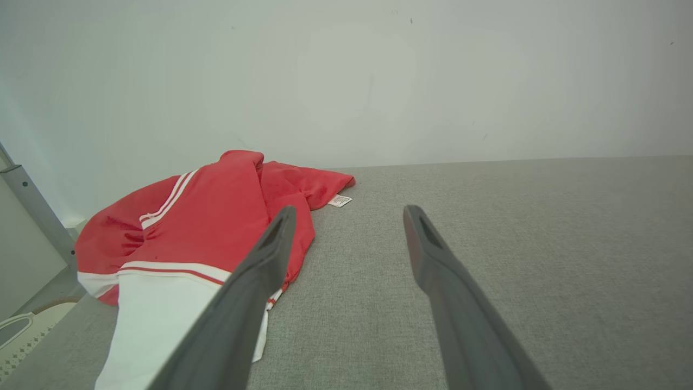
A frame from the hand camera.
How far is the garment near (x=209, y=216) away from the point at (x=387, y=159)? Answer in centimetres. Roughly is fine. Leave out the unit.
45

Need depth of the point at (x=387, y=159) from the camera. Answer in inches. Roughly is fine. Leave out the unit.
26

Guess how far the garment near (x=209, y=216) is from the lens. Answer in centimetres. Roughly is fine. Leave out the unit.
31

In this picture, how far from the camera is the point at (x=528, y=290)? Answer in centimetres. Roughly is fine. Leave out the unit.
22

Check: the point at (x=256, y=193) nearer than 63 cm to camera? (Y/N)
Y

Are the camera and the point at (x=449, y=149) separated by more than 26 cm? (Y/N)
Y

